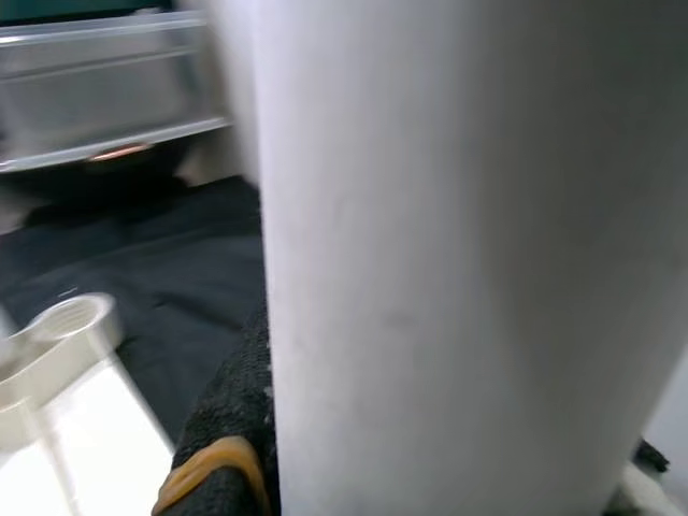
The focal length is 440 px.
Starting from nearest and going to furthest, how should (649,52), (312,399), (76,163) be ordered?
(649,52)
(312,399)
(76,163)

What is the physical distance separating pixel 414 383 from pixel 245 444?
2.8cm

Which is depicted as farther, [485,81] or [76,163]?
[76,163]

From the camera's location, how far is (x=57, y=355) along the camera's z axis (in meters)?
0.290

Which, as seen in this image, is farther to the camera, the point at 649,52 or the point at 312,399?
the point at 312,399

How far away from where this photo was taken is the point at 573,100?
42 mm

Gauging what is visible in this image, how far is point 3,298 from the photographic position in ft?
1.274

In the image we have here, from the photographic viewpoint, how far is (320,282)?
5.5cm

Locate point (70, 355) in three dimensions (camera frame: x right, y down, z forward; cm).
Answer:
(-18.9, 6.8, 29.6)

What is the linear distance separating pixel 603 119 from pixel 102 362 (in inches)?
13.06

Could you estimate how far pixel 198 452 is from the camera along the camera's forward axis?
0.208ft

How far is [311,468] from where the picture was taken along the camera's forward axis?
0.065 meters

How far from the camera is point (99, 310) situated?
340 mm

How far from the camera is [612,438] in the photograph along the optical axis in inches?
2.30

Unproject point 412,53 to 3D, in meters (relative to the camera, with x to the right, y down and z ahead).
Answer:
(0.006, -0.020, 0.043)

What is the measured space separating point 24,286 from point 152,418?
0.780 ft

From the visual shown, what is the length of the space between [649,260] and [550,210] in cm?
1.4

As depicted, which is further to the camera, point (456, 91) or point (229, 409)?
point (229, 409)

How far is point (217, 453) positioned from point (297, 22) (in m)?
0.058

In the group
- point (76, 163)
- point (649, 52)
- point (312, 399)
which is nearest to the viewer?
point (649, 52)

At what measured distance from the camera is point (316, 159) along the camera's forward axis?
0.051 meters

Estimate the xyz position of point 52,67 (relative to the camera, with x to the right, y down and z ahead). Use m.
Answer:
(-0.357, -0.228, 0.525)

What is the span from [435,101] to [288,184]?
0.021 metres
